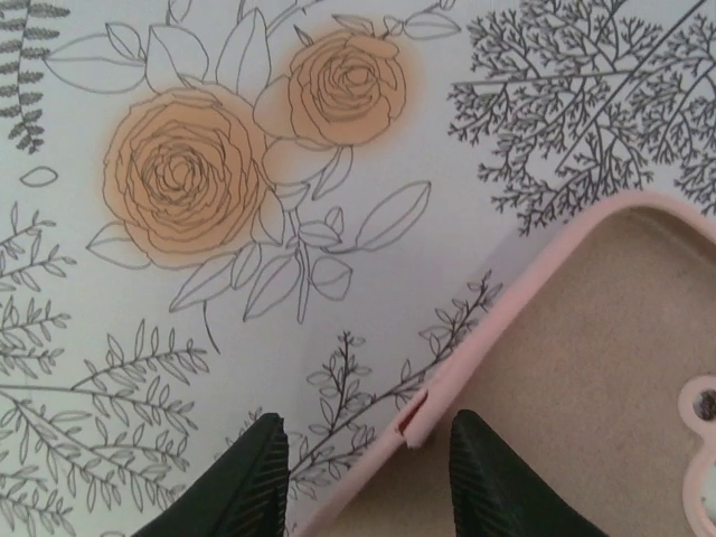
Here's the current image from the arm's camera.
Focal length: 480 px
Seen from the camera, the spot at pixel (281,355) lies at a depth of 0.105 m.
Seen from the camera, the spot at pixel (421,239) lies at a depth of 0.103 m.
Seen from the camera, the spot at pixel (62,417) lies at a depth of 0.110 m.
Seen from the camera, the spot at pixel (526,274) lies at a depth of 0.100 m.
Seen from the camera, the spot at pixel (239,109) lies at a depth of 0.109 m.
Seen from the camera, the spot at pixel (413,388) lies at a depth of 0.102 m.
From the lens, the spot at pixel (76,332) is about 0.110 m away.
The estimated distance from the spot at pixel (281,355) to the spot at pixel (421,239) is 0.039 m.
